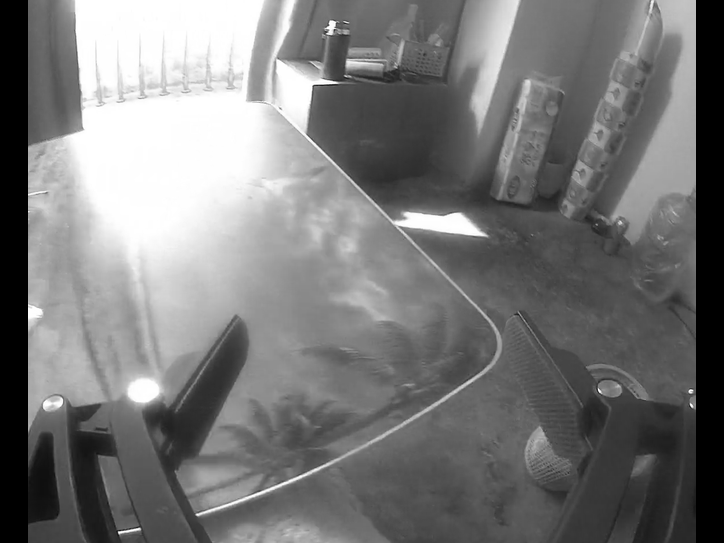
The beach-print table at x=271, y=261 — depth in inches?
11.9 in
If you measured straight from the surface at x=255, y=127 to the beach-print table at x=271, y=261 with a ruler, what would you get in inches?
11.5 in
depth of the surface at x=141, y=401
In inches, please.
2.7 in
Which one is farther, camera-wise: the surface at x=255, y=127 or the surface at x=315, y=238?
The surface at x=255, y=127
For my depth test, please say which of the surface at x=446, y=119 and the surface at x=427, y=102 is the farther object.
The surface at x=446, y=119
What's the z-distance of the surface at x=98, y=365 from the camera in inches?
7.7 in
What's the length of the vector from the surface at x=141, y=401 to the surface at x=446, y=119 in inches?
60.7 in
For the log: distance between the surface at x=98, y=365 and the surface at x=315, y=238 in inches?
8.9 in
